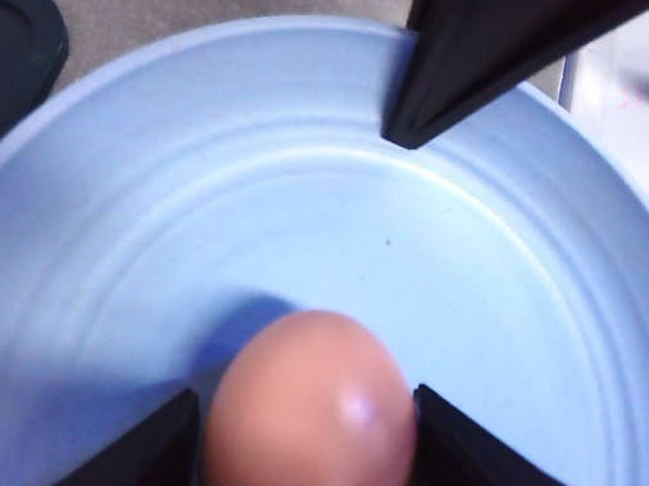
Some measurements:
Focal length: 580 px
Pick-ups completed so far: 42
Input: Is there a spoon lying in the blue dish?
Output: No, there isn't.
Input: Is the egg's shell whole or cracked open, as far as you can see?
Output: It looks whole.
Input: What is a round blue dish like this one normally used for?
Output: It is normally used for holding or serving food.
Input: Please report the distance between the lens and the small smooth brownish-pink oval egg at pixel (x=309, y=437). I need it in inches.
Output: Roughly 3.7 inches.
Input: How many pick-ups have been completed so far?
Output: So far, 42 pick-ups have been completed.
